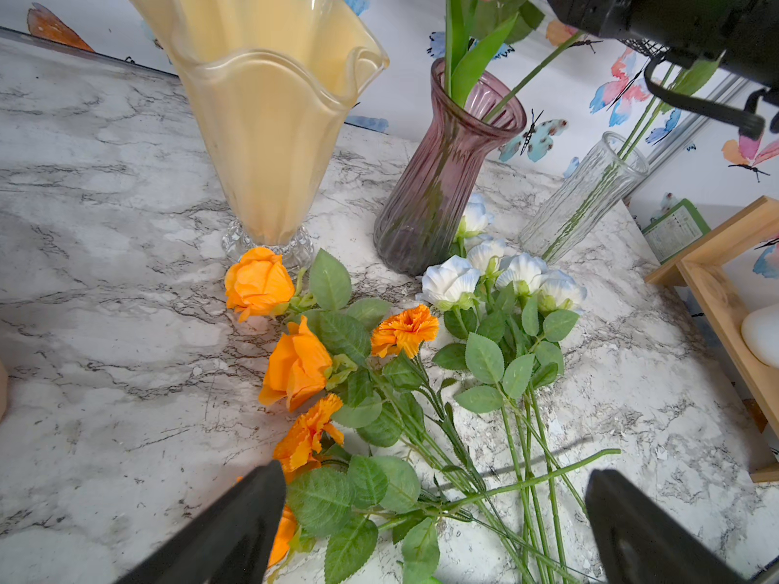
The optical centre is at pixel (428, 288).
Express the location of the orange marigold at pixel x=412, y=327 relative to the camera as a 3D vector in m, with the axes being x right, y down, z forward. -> -0.021, 0.026, 0.305
